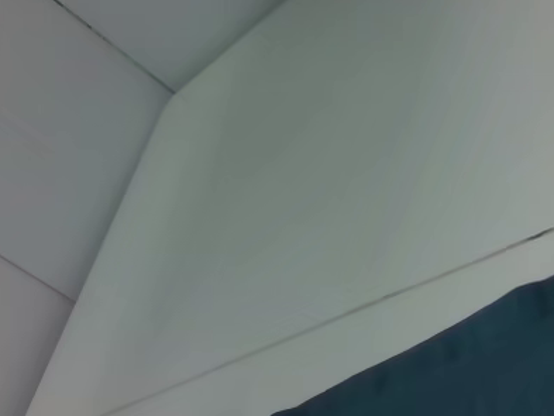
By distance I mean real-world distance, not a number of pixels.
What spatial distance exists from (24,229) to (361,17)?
1.654 ft

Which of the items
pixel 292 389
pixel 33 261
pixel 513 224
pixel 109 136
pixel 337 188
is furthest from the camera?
pixel 109 136

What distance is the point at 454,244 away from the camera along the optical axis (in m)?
0.528

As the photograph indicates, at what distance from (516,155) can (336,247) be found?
6.41 inches

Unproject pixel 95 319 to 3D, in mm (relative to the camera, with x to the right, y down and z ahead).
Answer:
(-211, 129, 990)

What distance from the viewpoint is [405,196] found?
60.6 centimetres

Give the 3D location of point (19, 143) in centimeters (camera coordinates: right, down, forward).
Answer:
(-33.6, -8.5, 110.1)

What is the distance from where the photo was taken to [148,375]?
0.777 meters

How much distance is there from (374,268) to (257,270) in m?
0.164

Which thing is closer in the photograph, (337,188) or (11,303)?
(337,188)

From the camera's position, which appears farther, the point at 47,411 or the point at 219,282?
the point at 47,411

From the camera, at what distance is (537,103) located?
54.7 cm

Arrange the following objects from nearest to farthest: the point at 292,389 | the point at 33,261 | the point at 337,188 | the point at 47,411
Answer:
the point at 292,389
the point at 337,188
the point at 47,411
the point at 33,261

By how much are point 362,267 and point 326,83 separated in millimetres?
301

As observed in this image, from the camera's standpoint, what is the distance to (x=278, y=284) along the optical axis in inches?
26.75

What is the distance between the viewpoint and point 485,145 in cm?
56.4

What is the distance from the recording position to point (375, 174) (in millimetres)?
658

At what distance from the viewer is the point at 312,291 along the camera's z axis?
2.072 feet

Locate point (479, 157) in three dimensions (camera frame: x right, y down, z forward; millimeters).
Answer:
(132, -33, 562)

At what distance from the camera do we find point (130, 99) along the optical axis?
124.6 cm

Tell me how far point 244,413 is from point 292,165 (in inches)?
10.48
